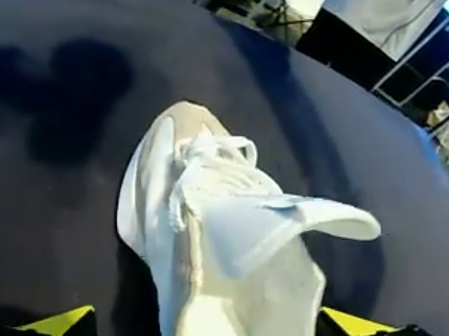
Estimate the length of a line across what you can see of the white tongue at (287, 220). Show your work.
True span: about 5.2 cm
Endpoints: (210, 244), (343, 204)
Apparent span = sqrt((343 - 210)^2 + (244 - 204)^2) = 139 px
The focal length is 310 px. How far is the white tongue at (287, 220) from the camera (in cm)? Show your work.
Distance from the camera = focal length * true span / apparent span = 310 * 5.2 / 139 = 11.6 cm
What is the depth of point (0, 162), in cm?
21.2
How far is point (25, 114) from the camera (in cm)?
24.1
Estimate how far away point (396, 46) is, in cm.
92.3
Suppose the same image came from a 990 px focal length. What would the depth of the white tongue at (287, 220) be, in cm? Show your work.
Distance from the camera = focal length * true span / apparent span = 990 * 5.2 / 139 = 37.0 cm
